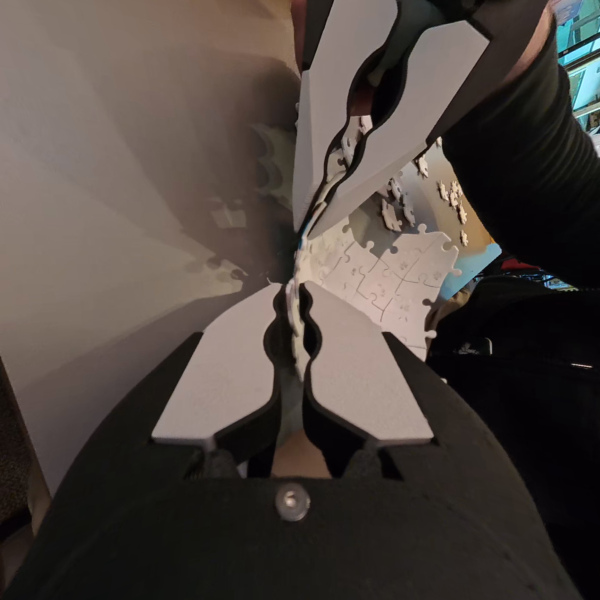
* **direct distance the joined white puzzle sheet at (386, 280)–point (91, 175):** 169 millimetres
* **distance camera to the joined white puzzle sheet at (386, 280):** 197 millimetres
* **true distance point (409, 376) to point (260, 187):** 130 millimetres
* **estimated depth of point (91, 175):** 99 millimetres
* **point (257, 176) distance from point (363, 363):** 126 millimetres
